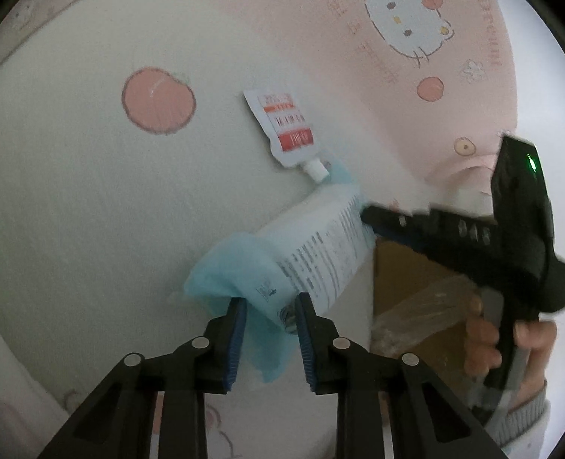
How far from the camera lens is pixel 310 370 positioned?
68mm

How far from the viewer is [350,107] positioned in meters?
0.33

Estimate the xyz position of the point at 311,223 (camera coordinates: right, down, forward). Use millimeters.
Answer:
(21, -4, 167)

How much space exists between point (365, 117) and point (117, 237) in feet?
1.32

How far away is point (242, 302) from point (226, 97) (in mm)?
167

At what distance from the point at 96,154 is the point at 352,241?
0.20 meters

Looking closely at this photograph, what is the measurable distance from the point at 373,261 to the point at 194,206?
0.705ft

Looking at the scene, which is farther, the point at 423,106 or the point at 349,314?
the point at 423,106

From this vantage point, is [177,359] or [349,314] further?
[349,314]

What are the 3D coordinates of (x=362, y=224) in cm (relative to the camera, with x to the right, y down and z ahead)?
(7.1, -0.5, 19.9)

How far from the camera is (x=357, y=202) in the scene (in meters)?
0.20

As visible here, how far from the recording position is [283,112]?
8.51 inches

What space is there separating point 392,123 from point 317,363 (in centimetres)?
45.8

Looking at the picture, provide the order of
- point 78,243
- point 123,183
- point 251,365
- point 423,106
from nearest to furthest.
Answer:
point 78,243
point 123,183
point 251,365
point 423,106

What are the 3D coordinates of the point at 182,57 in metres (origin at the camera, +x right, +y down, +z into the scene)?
(-0.082, -0.149, 0.143)

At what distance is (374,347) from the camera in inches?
9.03

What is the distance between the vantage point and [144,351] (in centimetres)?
10.3

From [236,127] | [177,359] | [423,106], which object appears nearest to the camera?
[177,359]

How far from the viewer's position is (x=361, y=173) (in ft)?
1.04

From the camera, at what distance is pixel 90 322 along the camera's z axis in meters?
0.09

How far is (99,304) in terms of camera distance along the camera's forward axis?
3.65 inches

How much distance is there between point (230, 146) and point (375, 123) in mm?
331
